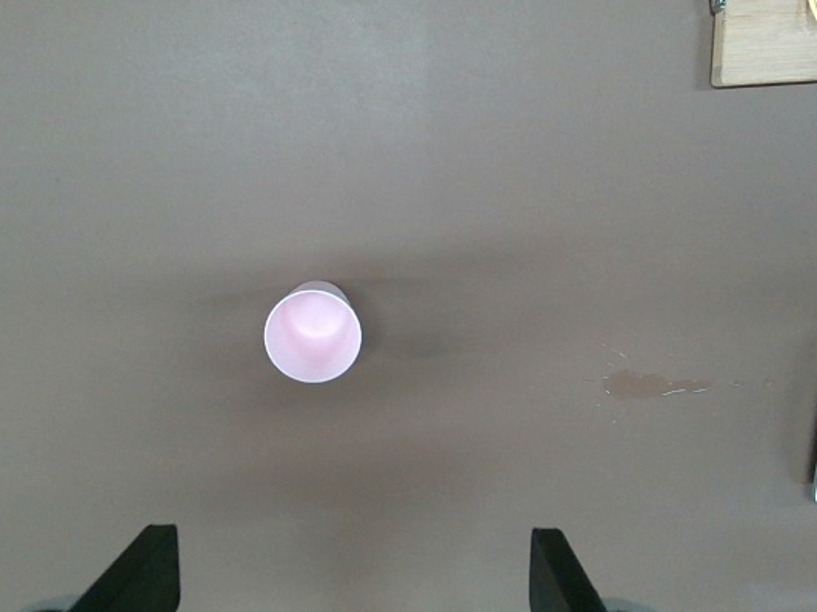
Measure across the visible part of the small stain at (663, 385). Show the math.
Real size ≈ 11.5 cm
Edge pixels: (603, 385), (711, 385)
Size in the image = 711 - 603 = 108 px
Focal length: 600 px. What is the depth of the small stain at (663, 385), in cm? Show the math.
Depth = focal length * real size / size in the image = 600 * 11.5 / 108 = 63.9 cm
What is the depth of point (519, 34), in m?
0.499
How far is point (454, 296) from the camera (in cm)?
55.8
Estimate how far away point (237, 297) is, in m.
0.542
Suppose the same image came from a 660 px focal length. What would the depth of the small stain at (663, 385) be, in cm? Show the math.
Depth = focal length * real size / size in the image = 660 * 11.5 / 108 = 70.3 cm
